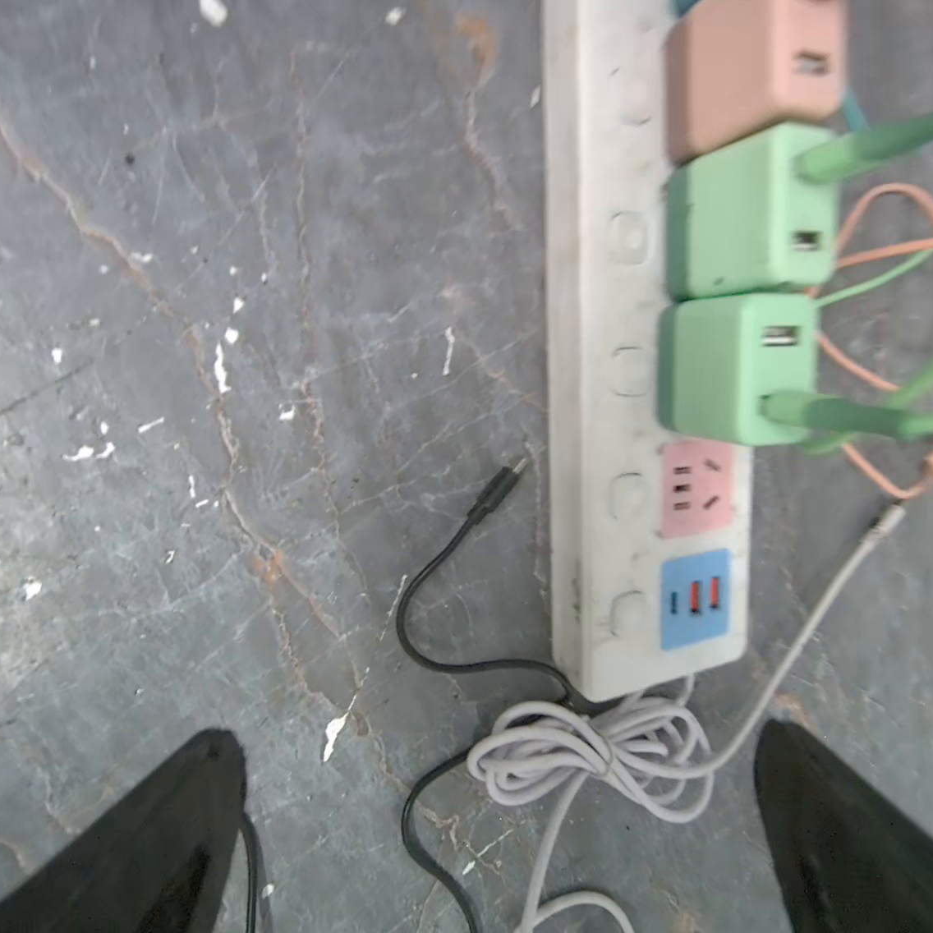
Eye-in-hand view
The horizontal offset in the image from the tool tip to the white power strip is 2.1 in right.
